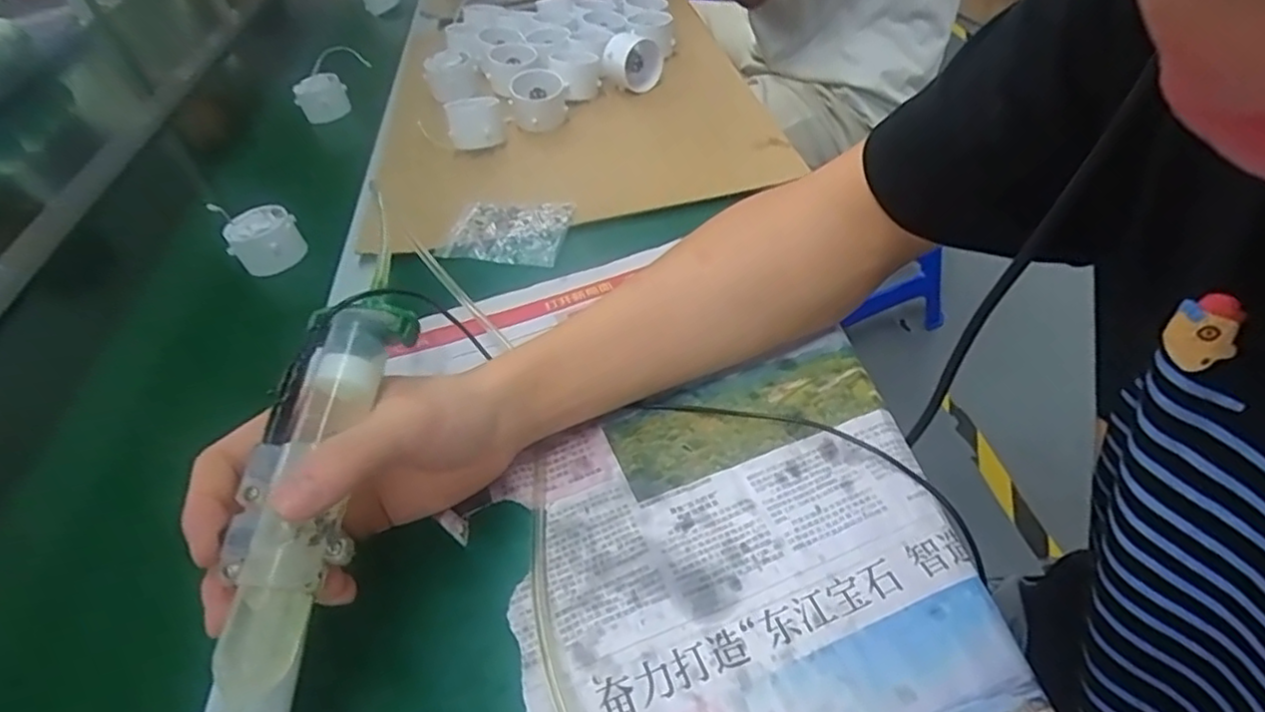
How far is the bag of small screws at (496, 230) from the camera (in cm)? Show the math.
Opposite edges: (435, 254), (573, 206)
Real size ≈ 11.3 cm
Size in pixels = sqrt((573 - 435)^2 + (254 - 206)^2) = 146 px
Focal length ≈ 670 px
Distance = focal length * real size / size in pixels = 670 * 11.3 / 146 = 51.9 cm
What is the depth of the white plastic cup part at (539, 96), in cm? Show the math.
Opposite edges: (538, 68), (538, 132)
Real size ≈ 6.2 cm
Size in pixels = 132 - 68 = 64 px
Distance = focal length * real size / size in pixels = 670 * 6.2 / 64 = 64.9 cm
